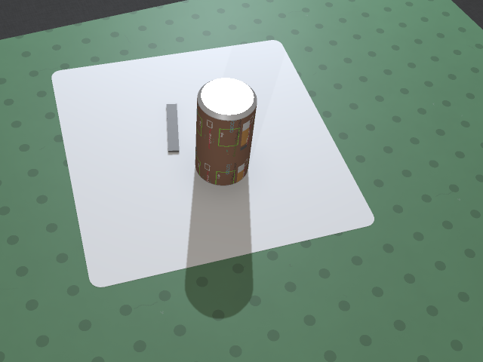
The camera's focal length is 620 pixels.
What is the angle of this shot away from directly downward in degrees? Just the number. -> 39
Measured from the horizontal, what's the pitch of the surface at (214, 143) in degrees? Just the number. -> 90
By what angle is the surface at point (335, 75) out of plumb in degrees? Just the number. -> 90
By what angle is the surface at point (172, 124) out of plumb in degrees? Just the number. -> 90
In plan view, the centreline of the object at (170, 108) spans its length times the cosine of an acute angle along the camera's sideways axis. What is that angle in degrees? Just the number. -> 84
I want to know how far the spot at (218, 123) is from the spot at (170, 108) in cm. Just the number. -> 17.6
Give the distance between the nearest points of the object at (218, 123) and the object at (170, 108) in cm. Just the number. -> 2.5
